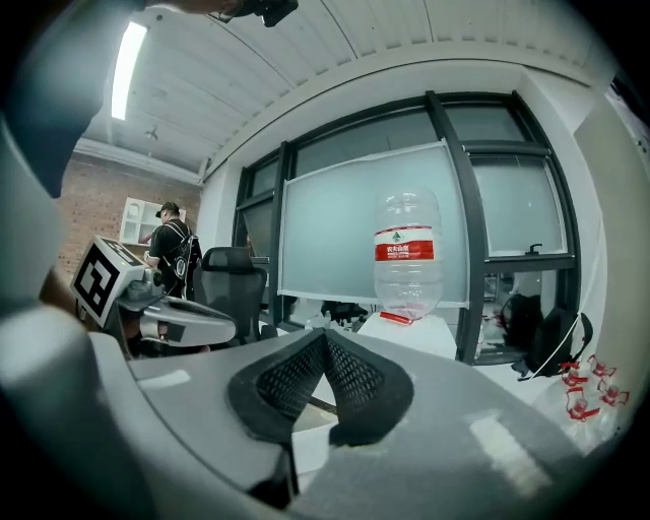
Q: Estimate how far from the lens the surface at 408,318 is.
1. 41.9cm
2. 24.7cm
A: 1. 41.9cm
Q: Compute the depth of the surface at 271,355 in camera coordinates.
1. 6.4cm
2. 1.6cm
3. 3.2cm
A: 1. 6.4cm
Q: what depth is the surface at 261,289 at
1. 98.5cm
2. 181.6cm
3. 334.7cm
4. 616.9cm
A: 1. 98.5cm
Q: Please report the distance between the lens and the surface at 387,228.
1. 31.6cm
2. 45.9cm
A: 2. 45.9cm
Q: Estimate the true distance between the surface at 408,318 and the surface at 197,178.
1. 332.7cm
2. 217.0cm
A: 1. 332.7cm
